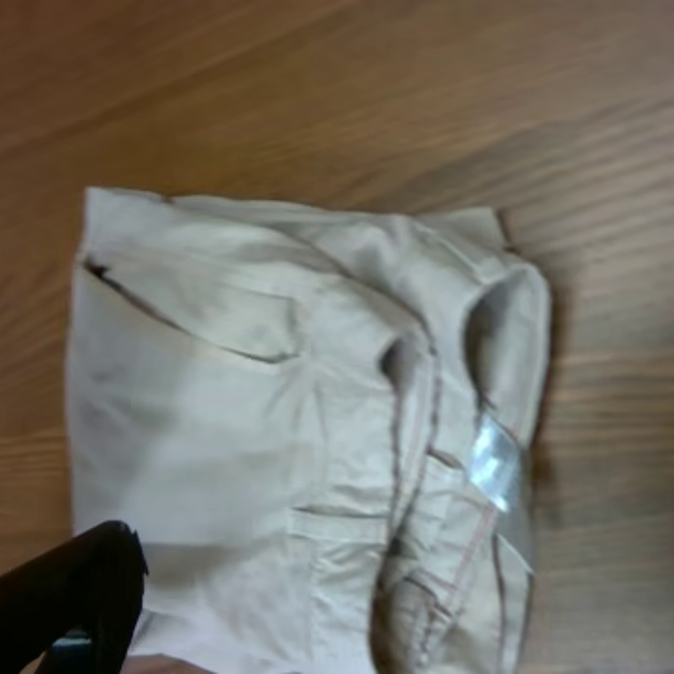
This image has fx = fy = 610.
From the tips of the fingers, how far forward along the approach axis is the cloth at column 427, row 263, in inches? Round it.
7
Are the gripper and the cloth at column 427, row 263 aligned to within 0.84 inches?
Yes
